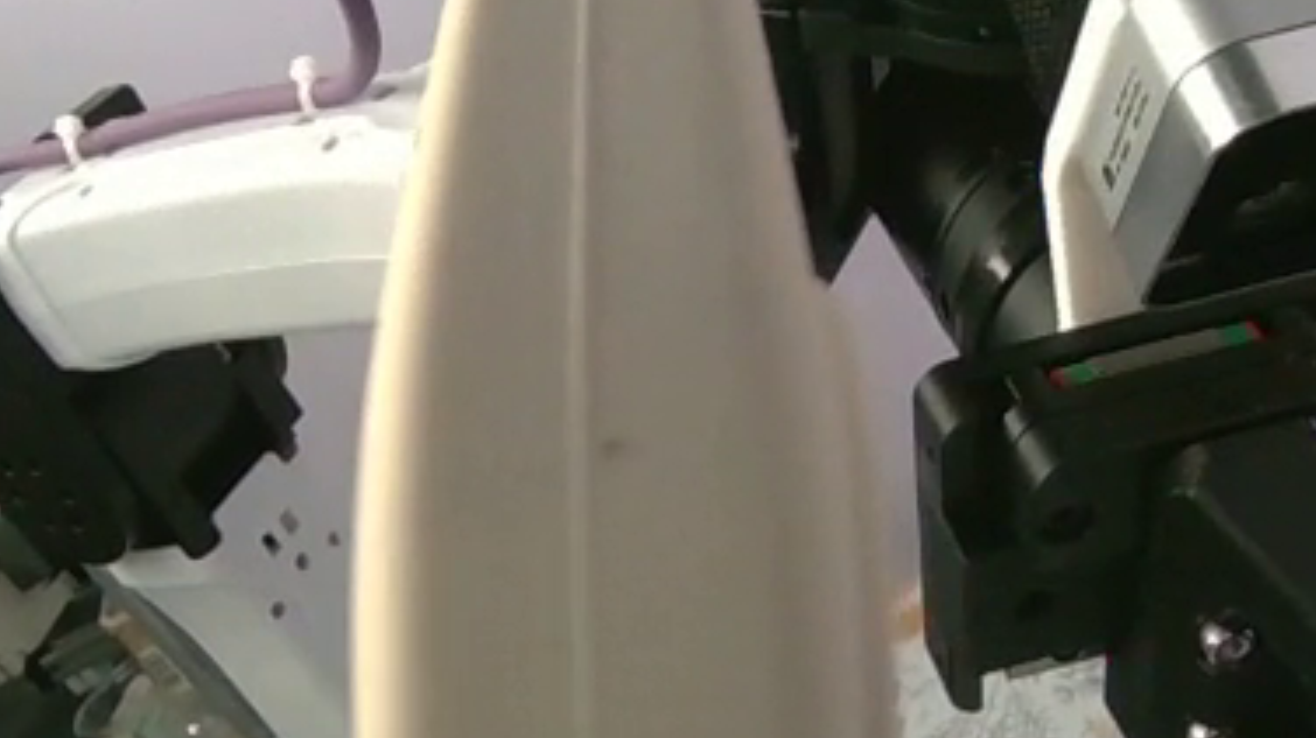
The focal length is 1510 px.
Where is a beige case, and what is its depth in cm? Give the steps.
Pixel: (617, 557)
Edges: (362, 470), (866, 470)
Size in the image = 866 - 362 = 504 px
Physical size ≈ 2.2 cm
Depth = focal length × physical size / size in the image = 1510 × 2.2 / 504 = 6.6 cm
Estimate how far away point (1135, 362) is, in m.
0.20
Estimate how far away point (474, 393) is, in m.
0.06
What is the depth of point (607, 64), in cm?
7.2
